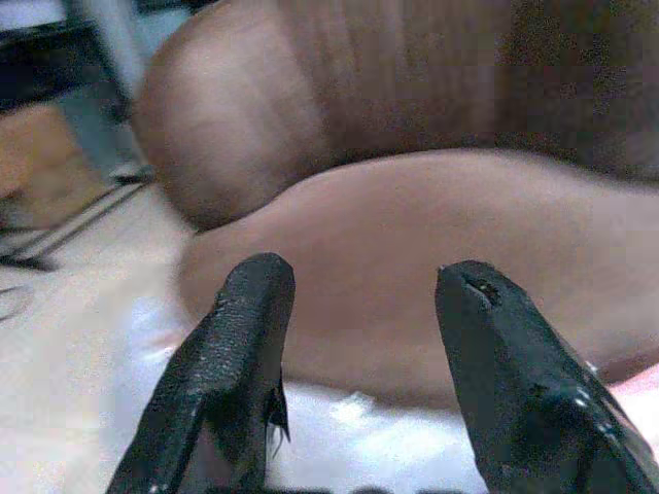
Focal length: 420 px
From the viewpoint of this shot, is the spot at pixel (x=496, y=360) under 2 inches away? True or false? False
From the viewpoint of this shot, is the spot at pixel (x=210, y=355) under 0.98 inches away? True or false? False
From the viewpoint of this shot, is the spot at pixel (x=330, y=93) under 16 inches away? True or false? False
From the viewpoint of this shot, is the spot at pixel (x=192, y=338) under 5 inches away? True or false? True
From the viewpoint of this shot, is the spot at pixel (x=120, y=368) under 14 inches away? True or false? False
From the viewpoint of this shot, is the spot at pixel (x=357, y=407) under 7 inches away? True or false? False
